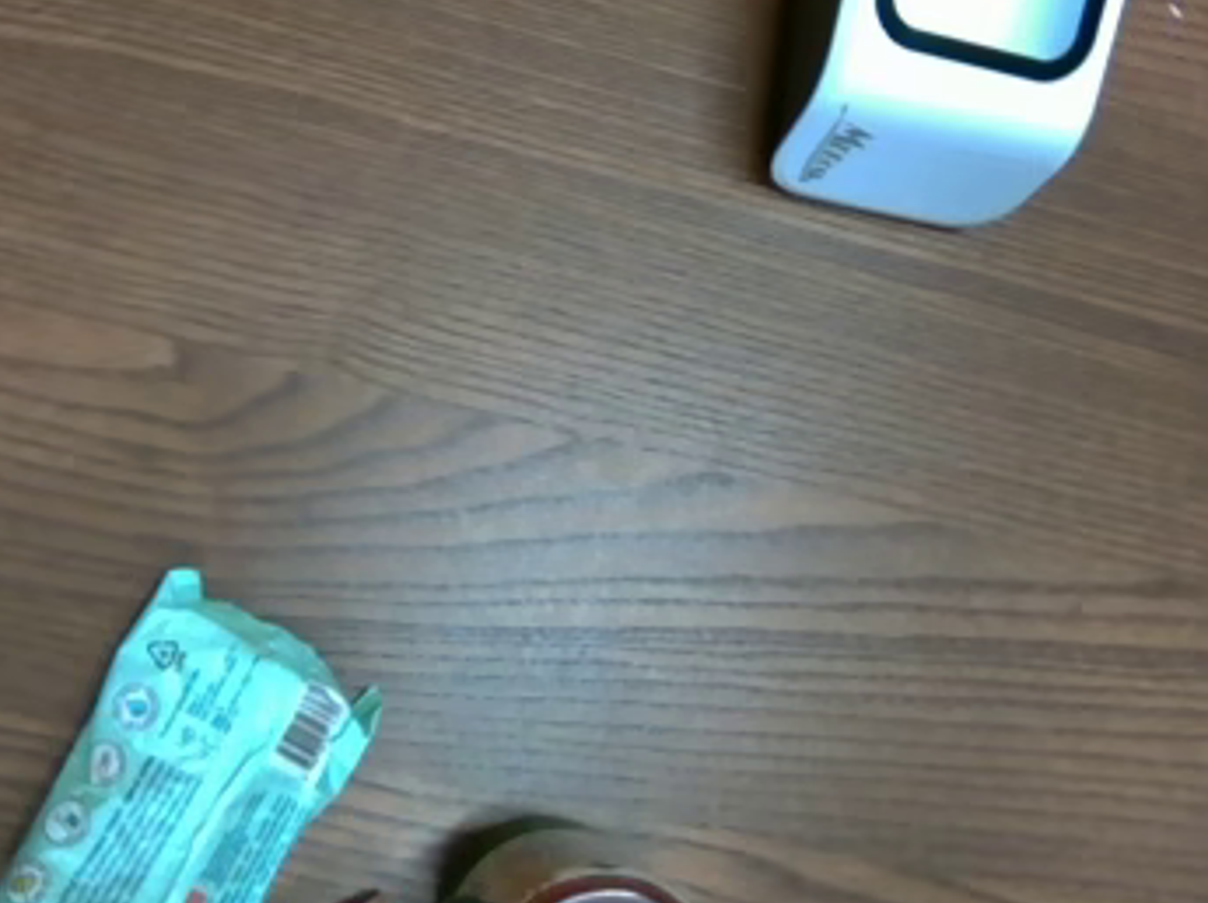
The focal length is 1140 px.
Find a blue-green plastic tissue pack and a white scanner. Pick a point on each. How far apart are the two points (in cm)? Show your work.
Blue-green plastic tissue pack: at (222, 743), depth ≈ 33.2 cm
White scanner: at (947, 89), depth ≈ 33.9 cm
Offset across the image ≈ 29.0 cm
Depth offset = 33.9 - 33.2 = 0.7 cm
Distance = √(offset across the image² + depth offset²) = √(29.0² + 0.7²) = 29.0 cm
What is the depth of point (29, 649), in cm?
34.3
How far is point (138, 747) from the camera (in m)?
0.33
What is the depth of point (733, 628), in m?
0.38
